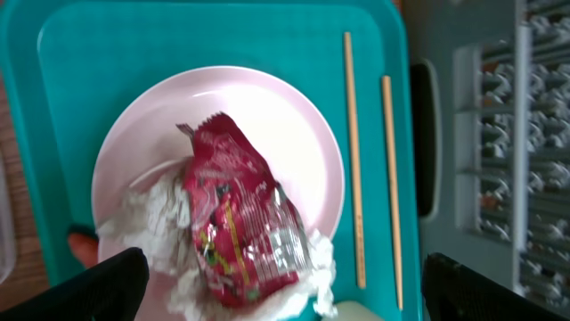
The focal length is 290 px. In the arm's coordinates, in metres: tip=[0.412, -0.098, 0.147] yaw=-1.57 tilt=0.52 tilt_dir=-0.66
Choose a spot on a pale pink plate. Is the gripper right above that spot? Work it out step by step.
Pale pink plate: pixel (281, 123)
Spot straight below the gripper: (241, 213)
Error right in the image ≈ 0.045 m
Error up in the image ≈ 0.056 m
Image right, in the arm's axes = (cos(yaw), sin(yaw)) = (cos(-1.57), sin(-1.57)) = (0.001, -1.000)
Image up, in the arm's axes = (-sin(yaw), cos(yaw)) = (1.000, 0.001)
Move = error right * image right + error up * image up = 0.045 * (0.001, -1.000) + 0.056 * (1.000, 0.001) = (0.056, -0.045) m
New position = tip + move = (0.412, -0.098) + (0.056, -0.045) = (0.468, -0.143) m
Distance to move = sqrt(0.056^2 + (-0.045)^2) = 0.072 m
Lined up (within 0.02 m)? 0.072 >= 0.02, so no
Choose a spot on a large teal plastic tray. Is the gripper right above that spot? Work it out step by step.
Large teal plastic tray: pixel (90, 50)
Spot straight below the gripper: (241, 213)
Error right in the image ≈ -0.092 m
Error up in the image ≈ 0.103 m
Image right, in the arm's axes = (cos(yaw), sin(yaw)) = (cos(-1.57), sin(-1.57)) = (0.001, -1.000)
Image up, in the arm's axes = (-sin(yaw), cos(yaw)) = (1.000, 0.001)
Move = error right * image right + error up * image up = -0.092 * (0.001, -1.000) + 0.103 * (1.000, 0.001) = (0.103, 0.092) m
New position = tip + move = (0.412, -0.098) + (0.103, 0.092) = (0.515, -0.006) m
Distance to move = sqrt(0.103^2 + 0.092^2) = 0.138 m
Lined up (within 0.02 m)? 0.138 >= 0.02, so no
